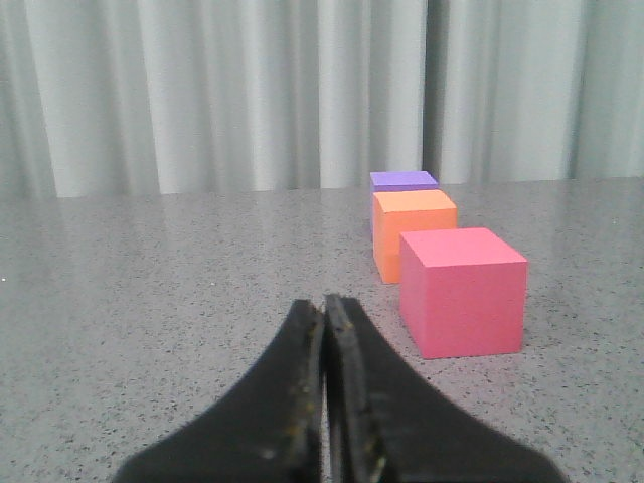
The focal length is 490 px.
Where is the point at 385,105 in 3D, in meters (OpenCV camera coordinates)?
(0.090, -0.163, 0.705)

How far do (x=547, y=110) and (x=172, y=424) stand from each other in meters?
0.651

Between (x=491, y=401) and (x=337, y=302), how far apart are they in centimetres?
18.5

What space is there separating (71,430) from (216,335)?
0.336 ft

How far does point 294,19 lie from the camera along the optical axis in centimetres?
68.1

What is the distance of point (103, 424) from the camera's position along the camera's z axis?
252 mm

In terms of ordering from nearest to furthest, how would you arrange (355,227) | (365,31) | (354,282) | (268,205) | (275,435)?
1. (275,435)
2. (354,282)
3. (355,227)
4. (268,205)
5. (365,31)

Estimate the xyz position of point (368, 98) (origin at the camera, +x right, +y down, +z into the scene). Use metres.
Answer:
(0.066, -0.174, 0.712)

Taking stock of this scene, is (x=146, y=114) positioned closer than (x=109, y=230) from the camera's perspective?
No

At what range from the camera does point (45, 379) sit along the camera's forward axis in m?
0.290

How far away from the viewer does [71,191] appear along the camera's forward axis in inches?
27.59

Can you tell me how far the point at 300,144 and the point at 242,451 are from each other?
0.692 m

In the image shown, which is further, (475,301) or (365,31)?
(365,31)

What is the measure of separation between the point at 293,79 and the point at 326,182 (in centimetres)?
15.3

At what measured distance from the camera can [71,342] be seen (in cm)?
32.8

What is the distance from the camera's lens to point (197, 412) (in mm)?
258

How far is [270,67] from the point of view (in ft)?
2.209

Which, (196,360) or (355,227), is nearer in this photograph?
(196,360)

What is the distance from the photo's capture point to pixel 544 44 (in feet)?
2.227

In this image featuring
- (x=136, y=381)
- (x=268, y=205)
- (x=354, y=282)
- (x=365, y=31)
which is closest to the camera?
(x=136, y=381)

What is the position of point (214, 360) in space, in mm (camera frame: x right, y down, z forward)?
(-66, 86, 302)

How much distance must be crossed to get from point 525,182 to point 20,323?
2.054ft

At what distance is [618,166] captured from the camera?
2.428ft
